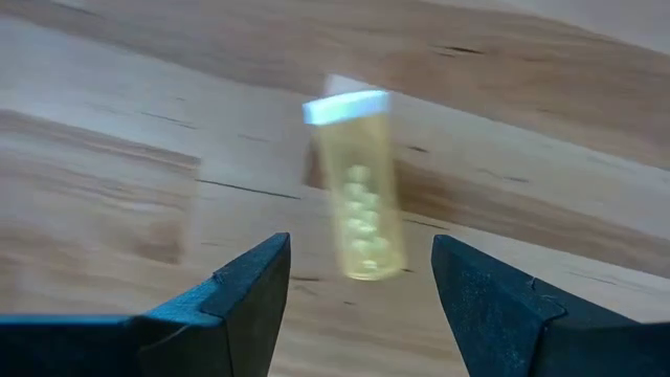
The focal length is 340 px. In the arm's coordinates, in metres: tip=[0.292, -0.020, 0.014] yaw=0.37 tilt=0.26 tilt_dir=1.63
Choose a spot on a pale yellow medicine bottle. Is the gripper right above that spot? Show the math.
Pale yellow medicine bottle: at (359, 189)
Spot straight below the gripper: (358, 234)
Gap right in the picture: about 0.000 m
Gap up in the picture: about 0.018 m
Picture right, in the arm's axes = (cos(yaw), sin(yaw)) = (cos(0.37), sin(0.37)) = (0.932, 0.362)
Picture up, in the arm's axes = (-sin(yaw), cos(yaw)) = (-0.362, 0.932)
Move = gap right * picture right + gap up * picture up = 0.000 * (0.932, 0.362) + 0.018 * (-0.362, 0.932) = (-0.007, 0.017) m
Goal = tip + move = (0.292, -0.020) + (-0.007, 0.017) = (0.285, -0.003) m
Length of the move = sqrt((-0.007)^2 + 0.017^2) = 0.018 m
Lined up (within 0.02 m)? 0.018 < 0.02, so yes
